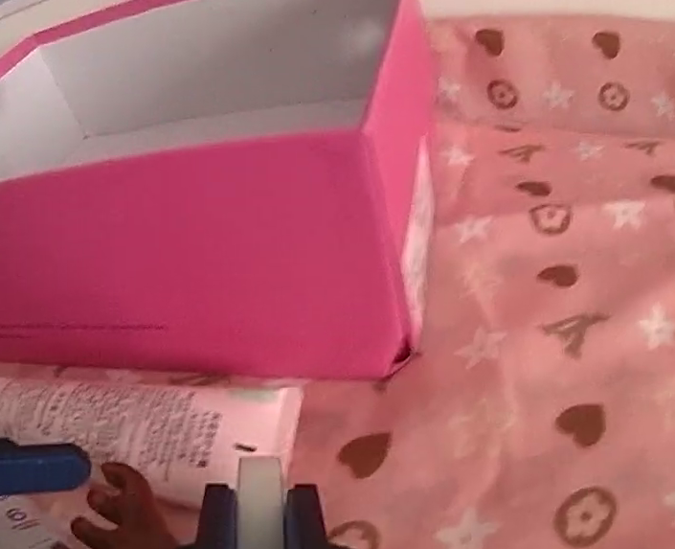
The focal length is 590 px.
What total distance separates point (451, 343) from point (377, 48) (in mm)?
226

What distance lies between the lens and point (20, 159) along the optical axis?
0.384 meters

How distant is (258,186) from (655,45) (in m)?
0.307

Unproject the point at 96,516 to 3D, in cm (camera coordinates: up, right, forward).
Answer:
(-7.9, -7.8, 17.0)

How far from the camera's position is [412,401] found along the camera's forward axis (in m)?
0.208

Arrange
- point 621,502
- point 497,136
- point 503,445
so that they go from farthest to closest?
point 497,136, point 503,445, point 621,502

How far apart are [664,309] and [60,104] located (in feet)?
1.437

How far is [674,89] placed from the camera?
0.336 m

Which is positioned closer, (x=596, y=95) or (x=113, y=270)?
(x=113, y=270)

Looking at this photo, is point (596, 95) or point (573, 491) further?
point (596, 95)

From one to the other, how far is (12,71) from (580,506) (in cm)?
43.8

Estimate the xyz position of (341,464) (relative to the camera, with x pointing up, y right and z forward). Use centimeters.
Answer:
(-6.4, 0.2, 19.4)

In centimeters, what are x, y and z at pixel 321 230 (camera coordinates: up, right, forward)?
(1.3, -0.5, 17.5)

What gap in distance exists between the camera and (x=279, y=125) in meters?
0.390

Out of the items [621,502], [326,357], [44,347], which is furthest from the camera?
[44,347]

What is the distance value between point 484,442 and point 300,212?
97 mm

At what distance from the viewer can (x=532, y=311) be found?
22.8 cm

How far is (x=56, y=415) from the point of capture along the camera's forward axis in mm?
200

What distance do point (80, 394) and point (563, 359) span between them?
184 millimetres

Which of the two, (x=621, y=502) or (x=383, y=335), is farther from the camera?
(x=383, y=335)

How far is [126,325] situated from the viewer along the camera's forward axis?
0.227 metres

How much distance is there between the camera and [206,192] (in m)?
0.172

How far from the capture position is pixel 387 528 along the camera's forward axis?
17.2 cm
